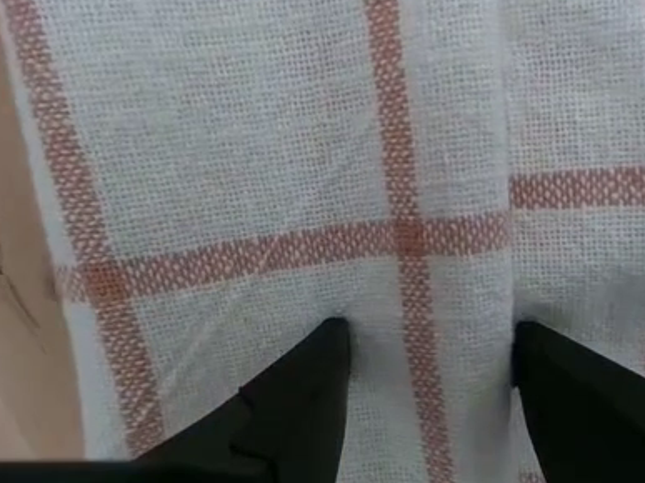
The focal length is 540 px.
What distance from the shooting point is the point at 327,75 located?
0.10 meters

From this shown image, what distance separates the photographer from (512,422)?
10.6cm

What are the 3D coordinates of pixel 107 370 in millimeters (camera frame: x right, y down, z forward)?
(-42, 26, 112)

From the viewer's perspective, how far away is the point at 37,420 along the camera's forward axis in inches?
4.76

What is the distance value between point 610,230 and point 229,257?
0.234 feet

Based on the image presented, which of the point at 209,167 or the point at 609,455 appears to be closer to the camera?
the point at 609,455

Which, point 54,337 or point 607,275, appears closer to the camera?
point 607,275

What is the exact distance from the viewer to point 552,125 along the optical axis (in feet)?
0.31

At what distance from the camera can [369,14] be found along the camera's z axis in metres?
0.09

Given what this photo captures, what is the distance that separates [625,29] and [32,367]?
0.13m

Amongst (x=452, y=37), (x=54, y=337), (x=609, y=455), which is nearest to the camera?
(x=609, y=455)

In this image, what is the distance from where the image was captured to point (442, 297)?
0.10 meters

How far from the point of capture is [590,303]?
99mm

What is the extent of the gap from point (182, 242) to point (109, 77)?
0.03m

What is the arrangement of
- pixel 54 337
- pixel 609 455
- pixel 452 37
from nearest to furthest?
pixel 609 455
pixel 452 37
pixel 54 337

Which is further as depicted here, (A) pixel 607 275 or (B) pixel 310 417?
(A) pixel 607 275

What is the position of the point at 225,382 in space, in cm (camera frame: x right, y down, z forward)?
(-1.9, 2.8, 11.1)

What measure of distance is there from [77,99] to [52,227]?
0.079ft

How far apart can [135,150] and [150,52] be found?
17 mm

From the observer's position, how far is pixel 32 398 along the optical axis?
0.394 feet

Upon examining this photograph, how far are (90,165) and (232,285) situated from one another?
0.109 feet

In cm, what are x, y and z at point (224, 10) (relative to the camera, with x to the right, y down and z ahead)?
(-1.7, -4.0, 9.7)

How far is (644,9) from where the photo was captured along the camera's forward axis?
0.293 ft
